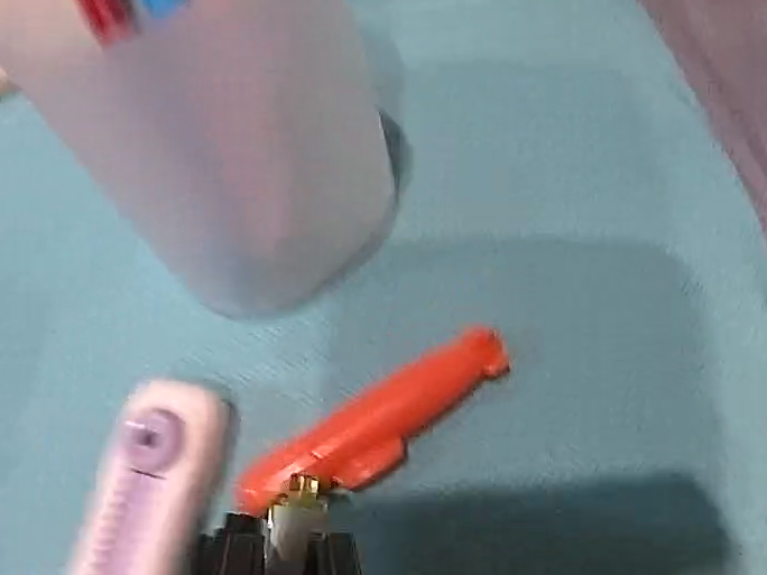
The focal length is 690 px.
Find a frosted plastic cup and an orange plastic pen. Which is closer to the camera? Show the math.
Frosted plastic cup: at (228, 123), depth ≈ 12.0 cm
Orange plastic pen: at (352, 447), depth ≈ 15.0 cm
Compare the depths: 12.0 < 15.0
Closer to the camera: frosted plastic cup
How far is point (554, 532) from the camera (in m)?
0.140
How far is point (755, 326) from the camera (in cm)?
14.2
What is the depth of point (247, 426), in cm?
17.0
